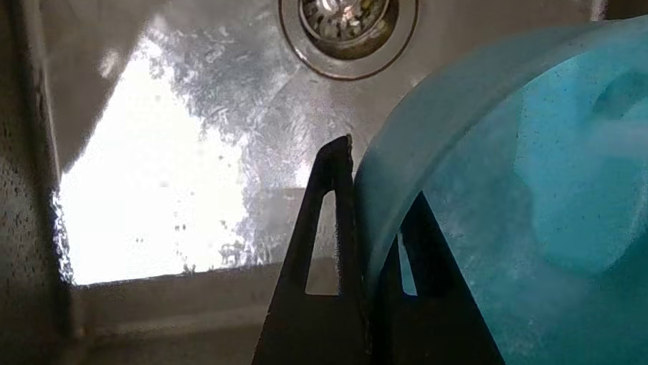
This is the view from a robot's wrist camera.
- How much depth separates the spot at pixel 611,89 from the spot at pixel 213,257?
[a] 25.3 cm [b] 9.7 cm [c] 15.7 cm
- a
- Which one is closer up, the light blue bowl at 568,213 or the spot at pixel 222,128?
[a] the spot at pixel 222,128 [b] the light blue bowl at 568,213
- b
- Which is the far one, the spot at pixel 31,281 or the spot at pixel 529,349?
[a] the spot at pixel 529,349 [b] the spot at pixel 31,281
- b
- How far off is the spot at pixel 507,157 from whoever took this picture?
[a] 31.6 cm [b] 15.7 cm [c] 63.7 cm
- b
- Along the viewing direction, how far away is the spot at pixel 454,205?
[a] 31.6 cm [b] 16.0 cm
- b
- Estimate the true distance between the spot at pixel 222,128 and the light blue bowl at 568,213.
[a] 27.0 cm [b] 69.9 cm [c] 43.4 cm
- a
